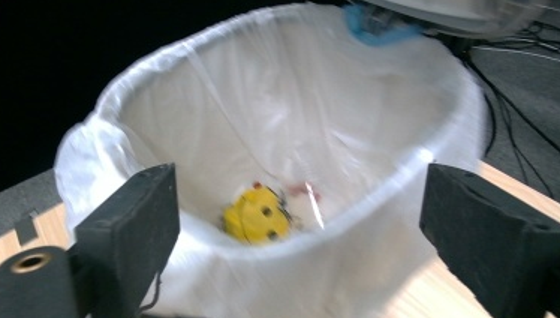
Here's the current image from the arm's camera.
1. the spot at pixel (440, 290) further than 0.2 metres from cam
yes
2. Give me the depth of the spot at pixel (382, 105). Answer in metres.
0.253 metres
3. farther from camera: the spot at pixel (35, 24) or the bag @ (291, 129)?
the spot at pixel (35, 24)
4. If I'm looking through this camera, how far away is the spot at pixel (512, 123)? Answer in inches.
54.2 inches
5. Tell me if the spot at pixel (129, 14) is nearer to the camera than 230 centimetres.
yes
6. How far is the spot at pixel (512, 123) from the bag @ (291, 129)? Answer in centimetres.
141.3 centimetres
